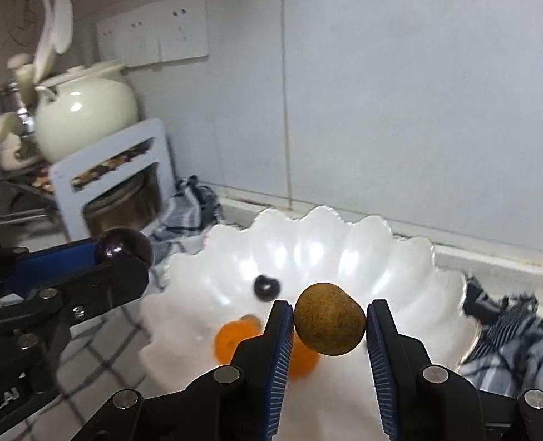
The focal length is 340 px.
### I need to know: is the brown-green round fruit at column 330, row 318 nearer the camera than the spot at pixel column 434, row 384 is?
Nope.

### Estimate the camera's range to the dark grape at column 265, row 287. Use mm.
351 millimeters.

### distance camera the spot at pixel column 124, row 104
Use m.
0.413 meters.

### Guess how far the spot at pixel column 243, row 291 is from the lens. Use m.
0.361 meters.

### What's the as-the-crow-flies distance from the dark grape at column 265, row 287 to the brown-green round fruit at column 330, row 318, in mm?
241 millimeters.

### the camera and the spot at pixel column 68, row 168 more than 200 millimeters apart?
Yep.

